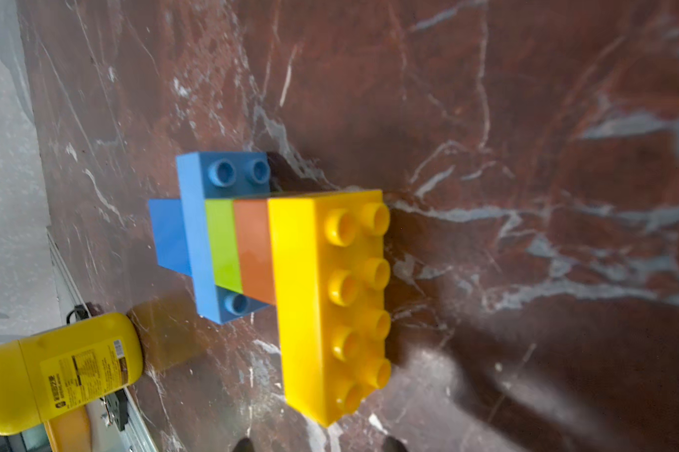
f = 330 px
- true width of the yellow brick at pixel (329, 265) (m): 0.034
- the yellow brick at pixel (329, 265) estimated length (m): 0.061
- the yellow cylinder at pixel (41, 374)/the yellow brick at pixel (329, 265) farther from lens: yellow cylinder
